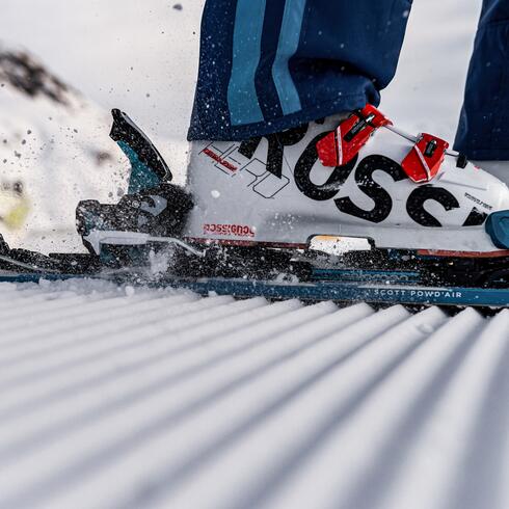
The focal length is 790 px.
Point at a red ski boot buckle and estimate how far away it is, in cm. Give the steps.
Location: (350, 136)
Endpoints: (320, 161), (379, 111)
Size in pixels = √((379 - 320)² + (161 - 111)²) = 77 px
Physical size ≈ 7.3 cm
Depth = focal length × physical size / size in pixels = 790 × 7.3 / 77 = 74.9 cm
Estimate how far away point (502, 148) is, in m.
0.963
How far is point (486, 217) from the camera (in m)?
0.745
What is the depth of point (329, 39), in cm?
73.6
